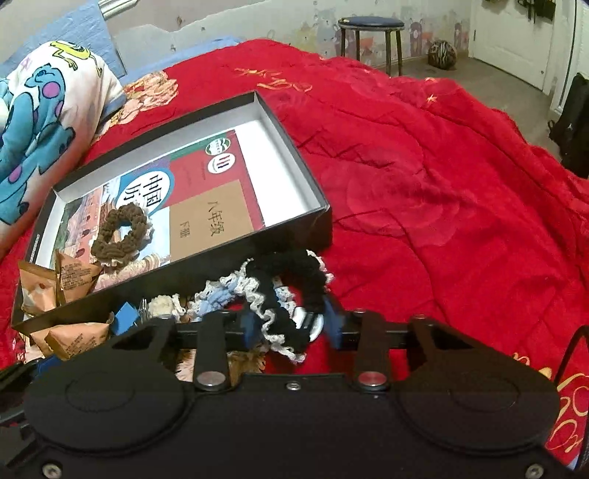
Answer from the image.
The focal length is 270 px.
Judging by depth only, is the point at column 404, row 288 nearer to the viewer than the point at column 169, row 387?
nope
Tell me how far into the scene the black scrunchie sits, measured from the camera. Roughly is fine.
~152 millimetres
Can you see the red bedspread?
yep
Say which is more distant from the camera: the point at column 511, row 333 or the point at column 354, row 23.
the point at column 354, row 23
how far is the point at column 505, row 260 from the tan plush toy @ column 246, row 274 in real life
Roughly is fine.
There isn't a tan plush toy in this view.
